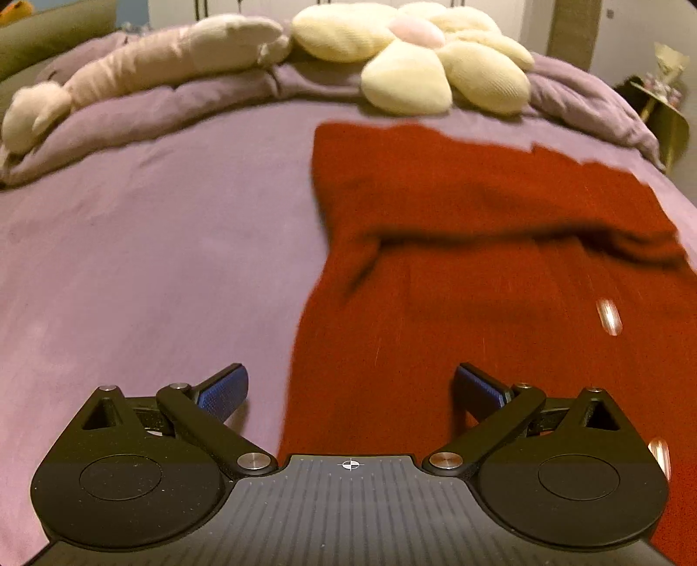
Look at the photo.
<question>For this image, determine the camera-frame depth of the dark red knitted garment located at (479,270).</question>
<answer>21.0 cm</answer>
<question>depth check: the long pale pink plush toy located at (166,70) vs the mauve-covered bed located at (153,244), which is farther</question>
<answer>the long pale pink plush toy</answer>
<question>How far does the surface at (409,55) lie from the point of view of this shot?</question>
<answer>46.1 cm</answer>
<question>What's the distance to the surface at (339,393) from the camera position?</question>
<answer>14.5 cm</answer>
